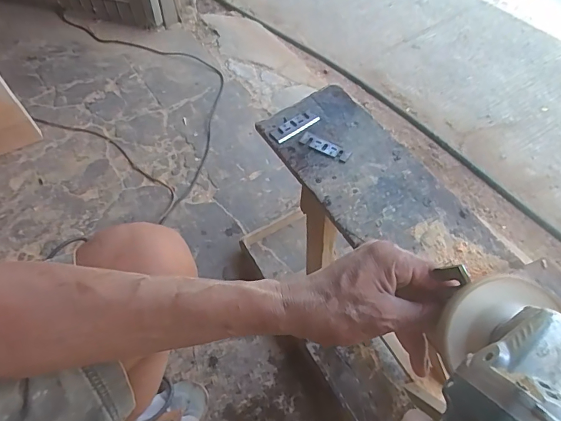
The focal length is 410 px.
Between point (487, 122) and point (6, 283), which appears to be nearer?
point (6, 283)

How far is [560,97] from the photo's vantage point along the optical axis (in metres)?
1.485

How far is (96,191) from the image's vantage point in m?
1.116

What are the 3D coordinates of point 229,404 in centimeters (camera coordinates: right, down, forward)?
(-10.1, 38.3, 81.6)

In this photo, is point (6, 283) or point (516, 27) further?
point (516, 27)

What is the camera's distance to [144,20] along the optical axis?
149.9 centimetres

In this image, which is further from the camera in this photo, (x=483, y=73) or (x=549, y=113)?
(x=483, y=73)

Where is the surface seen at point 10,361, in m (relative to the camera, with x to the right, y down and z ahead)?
(-0.209, 0.117, 0.321)

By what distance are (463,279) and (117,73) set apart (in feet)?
4.439

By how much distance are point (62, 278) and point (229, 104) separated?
104.2 centimetres

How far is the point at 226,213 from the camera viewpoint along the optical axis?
106.1cm

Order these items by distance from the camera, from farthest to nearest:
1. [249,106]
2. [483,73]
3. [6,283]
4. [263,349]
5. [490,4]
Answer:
[490,4]
[483,73]
[249,106]
[263,349]
[6,283]

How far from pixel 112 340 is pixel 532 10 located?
87.13 inches

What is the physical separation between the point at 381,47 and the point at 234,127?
32.50 inches

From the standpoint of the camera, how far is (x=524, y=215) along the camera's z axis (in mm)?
1223

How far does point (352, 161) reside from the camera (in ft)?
2.032

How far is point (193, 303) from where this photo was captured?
330 millimetres

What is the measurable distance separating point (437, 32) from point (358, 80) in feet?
1.466

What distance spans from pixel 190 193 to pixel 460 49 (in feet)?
4.150

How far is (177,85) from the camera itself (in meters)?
1.349

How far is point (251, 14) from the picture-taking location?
71.75 inches

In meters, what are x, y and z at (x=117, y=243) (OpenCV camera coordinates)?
(-0.166, 0.033, 0.422)

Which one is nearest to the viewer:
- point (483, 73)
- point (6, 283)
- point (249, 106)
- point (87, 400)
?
point (6, 283)
